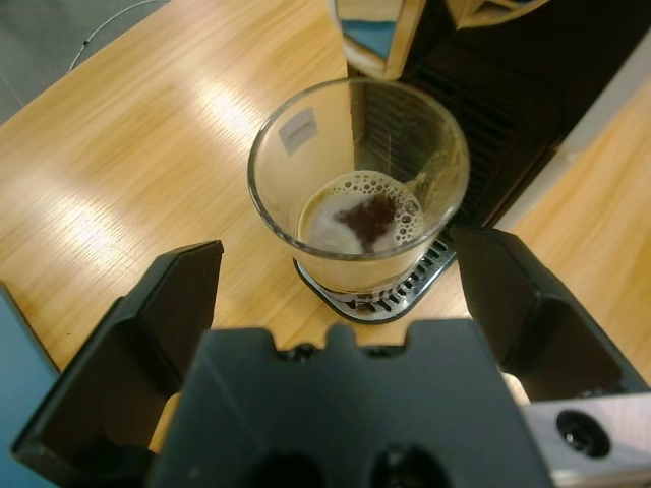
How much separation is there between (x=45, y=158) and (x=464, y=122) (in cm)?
34.7

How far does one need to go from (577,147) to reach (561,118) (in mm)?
12

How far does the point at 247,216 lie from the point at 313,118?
12.0cm

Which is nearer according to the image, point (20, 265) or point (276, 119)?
point (276, 119)

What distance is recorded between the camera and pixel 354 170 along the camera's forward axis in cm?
15.7

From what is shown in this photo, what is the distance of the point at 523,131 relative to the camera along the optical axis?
96mm

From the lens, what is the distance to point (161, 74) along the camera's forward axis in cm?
28.8

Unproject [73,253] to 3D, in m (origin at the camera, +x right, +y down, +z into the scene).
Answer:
(-0.198, -0.008, 0.228)

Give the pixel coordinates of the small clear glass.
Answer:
(358,183)

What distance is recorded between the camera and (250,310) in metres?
0.20

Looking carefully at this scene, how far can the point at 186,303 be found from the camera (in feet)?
0.30

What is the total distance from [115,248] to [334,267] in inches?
8.17

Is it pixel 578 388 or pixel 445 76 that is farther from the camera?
pixel 445 76

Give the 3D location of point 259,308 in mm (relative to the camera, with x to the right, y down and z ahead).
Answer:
(-48, 30, 199)

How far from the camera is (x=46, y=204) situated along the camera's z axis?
0.25 meters

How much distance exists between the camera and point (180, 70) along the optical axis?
287 mm

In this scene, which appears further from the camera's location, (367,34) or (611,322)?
(611,322)

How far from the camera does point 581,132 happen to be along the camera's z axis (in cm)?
8.5
